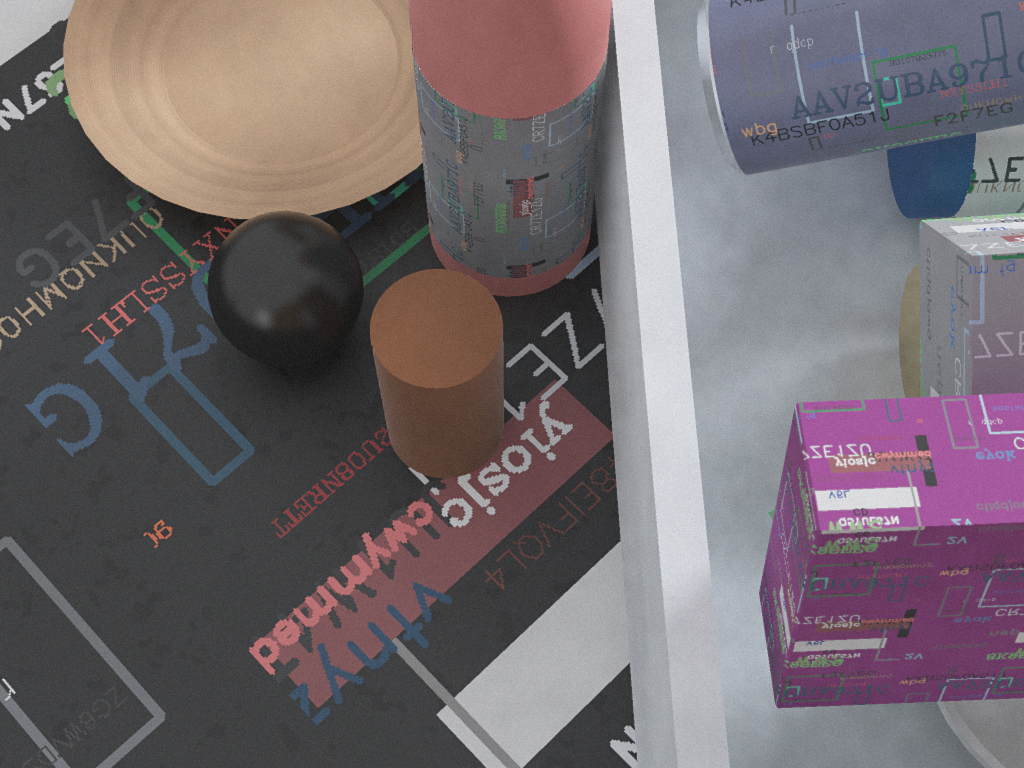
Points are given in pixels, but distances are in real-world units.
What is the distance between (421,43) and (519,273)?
12.6 centimetres

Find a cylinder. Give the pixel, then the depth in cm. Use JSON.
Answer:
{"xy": [440, 371], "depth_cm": 50.4}

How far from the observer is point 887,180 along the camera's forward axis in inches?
24.58

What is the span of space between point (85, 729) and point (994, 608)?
12.09 inches

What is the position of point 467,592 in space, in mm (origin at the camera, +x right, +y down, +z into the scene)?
(-16, 74, 558)

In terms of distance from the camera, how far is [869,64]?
0.508 m

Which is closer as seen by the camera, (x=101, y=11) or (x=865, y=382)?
(x=865, y=382)

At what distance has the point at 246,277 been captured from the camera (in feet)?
1.801

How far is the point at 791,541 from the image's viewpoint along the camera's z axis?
16.13 inches

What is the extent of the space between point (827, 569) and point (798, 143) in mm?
193

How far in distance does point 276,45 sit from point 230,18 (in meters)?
0.024

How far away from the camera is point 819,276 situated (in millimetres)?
606

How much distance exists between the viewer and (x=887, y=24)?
50.5 centimetres

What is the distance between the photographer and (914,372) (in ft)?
1.873

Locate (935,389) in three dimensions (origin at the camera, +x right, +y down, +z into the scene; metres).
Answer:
(0.131, 0.002, 0.486)

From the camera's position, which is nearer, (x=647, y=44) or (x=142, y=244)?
(x=647, y=44)

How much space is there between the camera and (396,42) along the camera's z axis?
65.0 centimetres

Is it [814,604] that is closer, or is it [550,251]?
[814,604]
